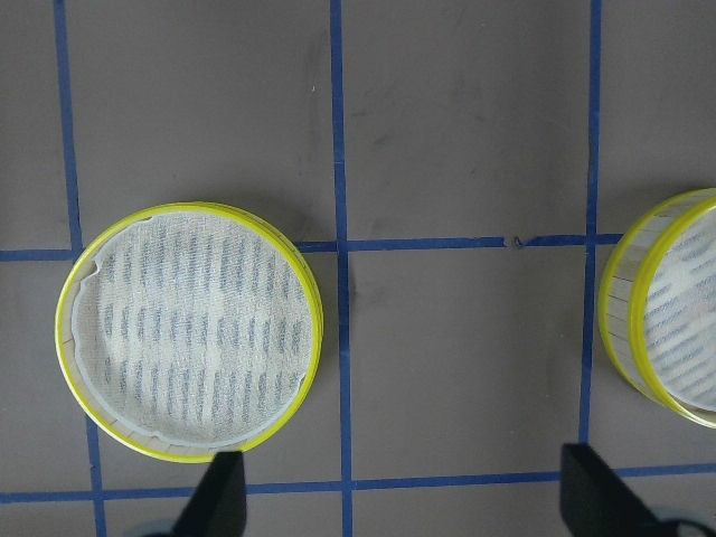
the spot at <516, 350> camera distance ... 50.8 centimeters.
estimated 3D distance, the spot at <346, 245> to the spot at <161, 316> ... 17.8 centimeters.
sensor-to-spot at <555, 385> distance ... 51.4 centimeters.
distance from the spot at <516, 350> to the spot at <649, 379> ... 11.6 centimeters.
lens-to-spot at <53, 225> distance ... 47.4 centimeters.
